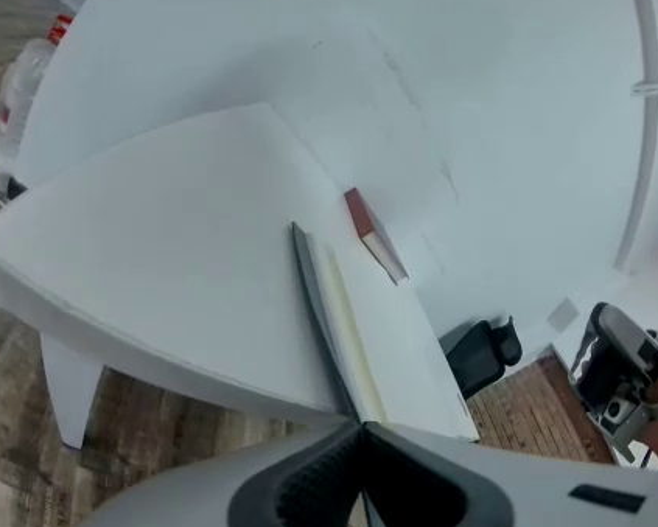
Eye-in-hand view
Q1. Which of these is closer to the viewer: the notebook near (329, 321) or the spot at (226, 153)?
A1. the notebook near (329, 321)

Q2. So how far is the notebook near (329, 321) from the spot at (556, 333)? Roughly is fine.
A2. approx. 72 inches

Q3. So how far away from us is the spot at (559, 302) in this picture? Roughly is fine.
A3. approx. 43 inches

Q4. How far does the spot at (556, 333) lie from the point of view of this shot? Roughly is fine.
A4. approx. 44 inches

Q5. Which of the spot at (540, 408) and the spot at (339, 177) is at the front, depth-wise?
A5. the spot at (339, 177)

